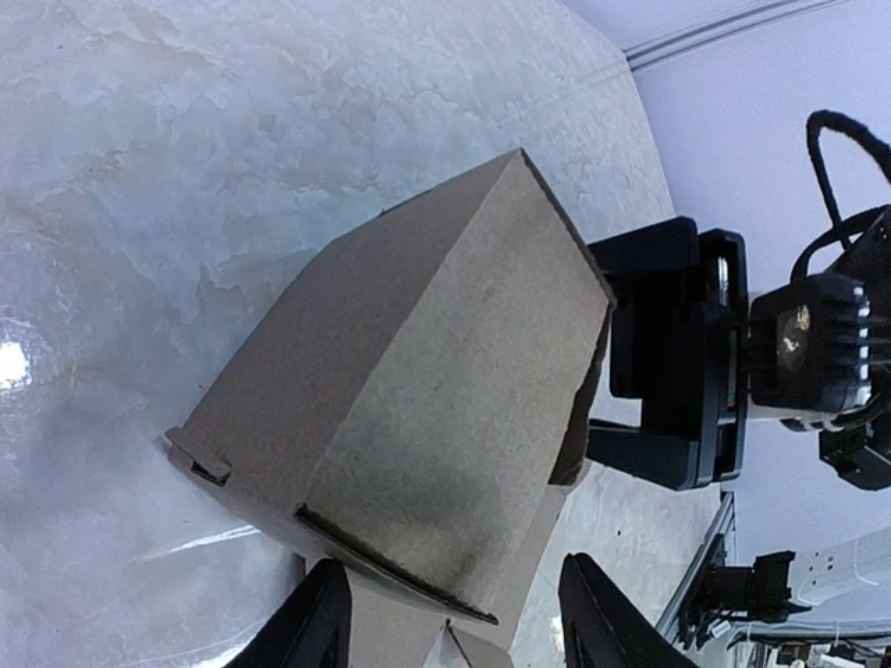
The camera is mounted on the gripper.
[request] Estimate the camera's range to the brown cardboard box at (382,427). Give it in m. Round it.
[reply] Roughly 0.10 meters.
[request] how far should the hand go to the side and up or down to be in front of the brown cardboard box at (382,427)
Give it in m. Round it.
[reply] The move is 0.01 meters to the left and 0.03 meters up.
